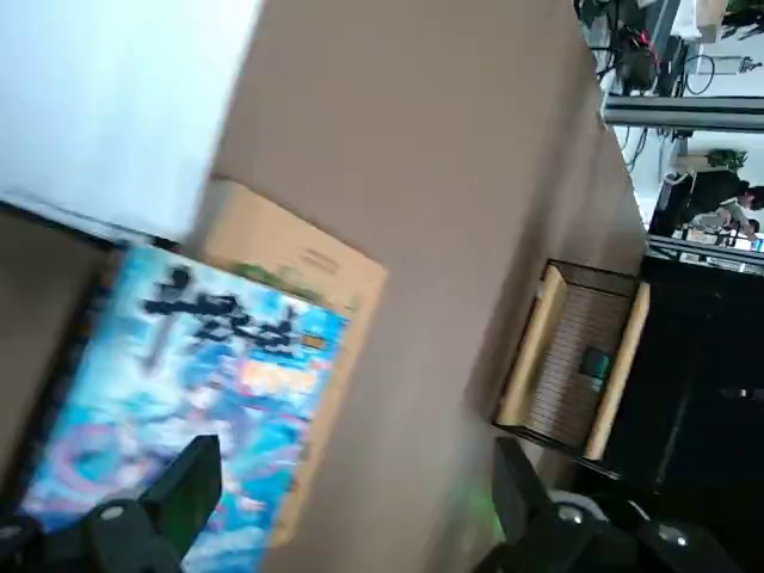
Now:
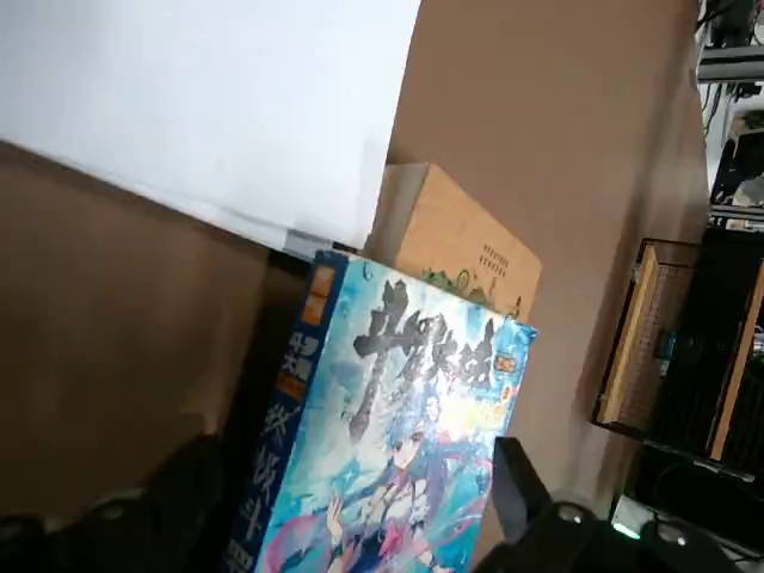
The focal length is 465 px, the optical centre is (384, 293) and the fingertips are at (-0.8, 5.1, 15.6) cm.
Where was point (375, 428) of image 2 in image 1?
[167, 371]
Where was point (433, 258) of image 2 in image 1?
[247, 254]
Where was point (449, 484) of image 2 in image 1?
[253, 429]
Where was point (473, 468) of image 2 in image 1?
[279, 421]
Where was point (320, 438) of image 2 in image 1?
[109, 369]
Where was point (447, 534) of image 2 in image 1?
[254, 471]
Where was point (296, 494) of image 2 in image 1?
[85, 407]
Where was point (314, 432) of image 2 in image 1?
[103, 364]
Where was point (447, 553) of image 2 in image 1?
[255, 487]
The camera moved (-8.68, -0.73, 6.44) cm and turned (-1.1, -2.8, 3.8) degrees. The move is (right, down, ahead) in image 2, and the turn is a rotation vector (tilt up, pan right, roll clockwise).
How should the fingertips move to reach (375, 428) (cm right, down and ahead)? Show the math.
Same point in image 1: (167, 371)
Lens distortion: small
Corrected for the turn = (167, 371) rotated by (1.1, 2.8, -3.8) degrees = (200, 373)
Shift in x = 200 − 375 = -175 px
Pixels from centre = 200 − 384 = -184 px
Depth = (focal length × move right − pixels from centre × move ahead) ÷ shift = (465 × (-8.68) − (-184) × 6.44) ÷ (-175) = (-4036.2 − (-1184.96)) ÷ (-175) = -2851.24 ÷ (-175) = 16.3 cm
Right of the camera = (x − centre x) × depth ÷ focal length = (375 − 384) × 16.3 ÷ 465 = -0.3 cm
Down from the camera = (y − centre y) × depth ÷ focal length = (428 − 293) × 16.3 ÷ 465 = 4.7 cm
Offset = (right, down, depth) − fingertips = (-0.3, 4.7, 16.3) − (-0.8, 5.1, 15.6) = (0.5, -0.4, 0.7) cm
If I closed now, would that point be between the fingertips? maybe
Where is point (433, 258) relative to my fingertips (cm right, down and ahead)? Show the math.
Same point in image 1: (247, 254)
Lens distortion: small
Corrected for the turn = (247, 254) rotated by (1.1, 2.8, -3.8) degrees = (269, 254)
Shift in x = 269 − 433 = -164 px
Pixels from centre = 269 − 384 = -115 px
Depth = (focal length × move right − pixels from centre × move ahead) ÷ shift = (465 × (-8.68) − (-115) × 6.44) ÷ (-164) = (-4036.2 − (-740.6)) ÷ (-164) = -3295.6 ÷ (-164) = 20.1 cm
Right of the camera = (x − centre x) × depth ÷ focal length = (433 − 384) × 20.1 ÷ 465 = 2.1 cm
Down from the camera = (y − centre y) × depth ÷ focal length = (258 − 293) × 20.1 ÷ 465 = -1.5 cm
Offset = (right, down, depth) − fingertips = (2.1, -1.5, 20.1) − (-0.8, 5.1, 15.6) = (2.9, -6.6, 4.5) cm
If I closed now, would that point be between the fingertips? no
